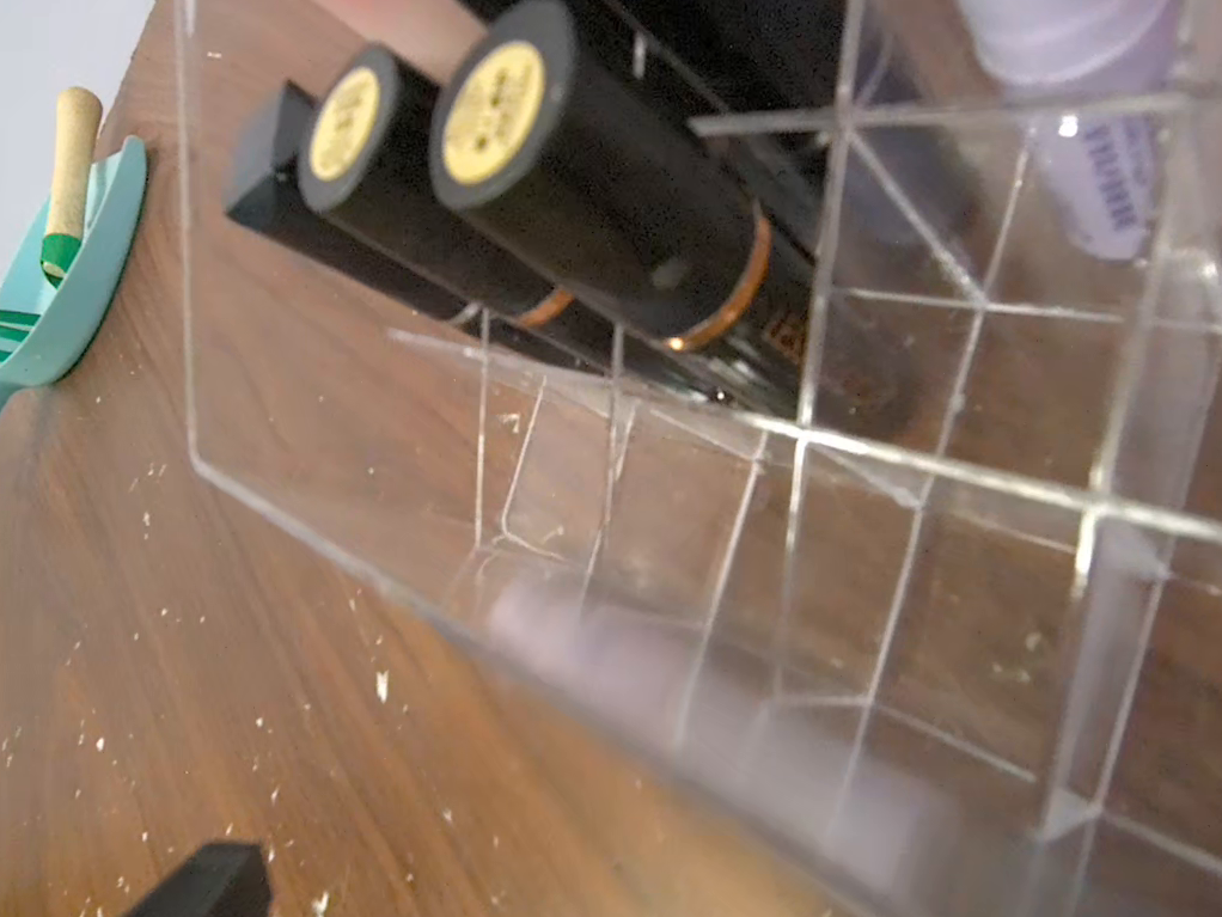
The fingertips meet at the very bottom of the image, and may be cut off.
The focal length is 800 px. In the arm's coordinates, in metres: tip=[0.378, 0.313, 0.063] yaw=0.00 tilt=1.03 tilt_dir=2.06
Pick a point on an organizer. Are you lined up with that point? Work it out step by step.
Organizer: pixel (1180, 666)
Where the gripper would land if lowered vertically: (758, 859)
Gap right in the picture ≈ 0.061 m
Gap up in the picture ≈ 0.023 m
Picture right, in the arm's axes = (cos(yaw), sin(yaw)) = (cos(0.00), sin(0.00)) = (1.000, 0.000)
Picture up, in the arm's axes = (-sin(yaw), cos(yaw)) = (0.000, 1.000)
Move = gap right * picture right + gap up * picture up = 0.061 * (1.000, 0.000) + 0.023 * (0.000, 1.000) = (0.061, 0.023) m
New position = tip + move = (0.378, 0.313) + (0.061, 0.023) = (0.439, 0.336) m
Length of the move = sqrt(0.061^2 + 0.023^2) = 0.065 m
Lined up (within 0.02 m)? 0.065 >= 0.02, so no
